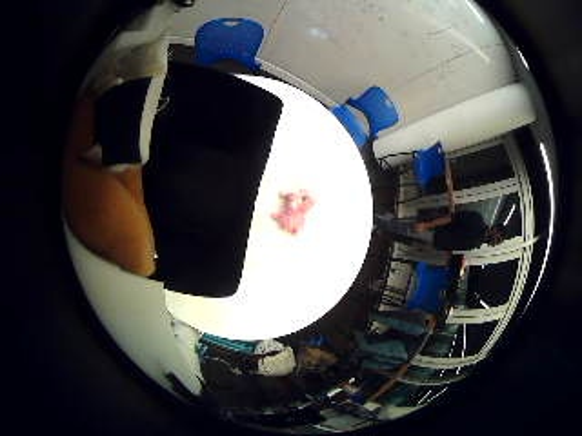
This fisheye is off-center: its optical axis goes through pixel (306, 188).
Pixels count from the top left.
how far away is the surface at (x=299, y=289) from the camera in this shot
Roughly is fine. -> 41 cm
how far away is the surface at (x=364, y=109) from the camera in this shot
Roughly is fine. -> 117 cm
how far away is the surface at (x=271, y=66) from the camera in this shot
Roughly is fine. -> 137 cm
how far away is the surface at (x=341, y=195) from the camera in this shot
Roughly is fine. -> 60 cm
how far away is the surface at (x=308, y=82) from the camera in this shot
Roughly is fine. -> 157 cm
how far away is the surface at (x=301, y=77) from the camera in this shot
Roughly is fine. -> 151 cm
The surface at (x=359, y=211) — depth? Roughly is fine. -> 64 cm
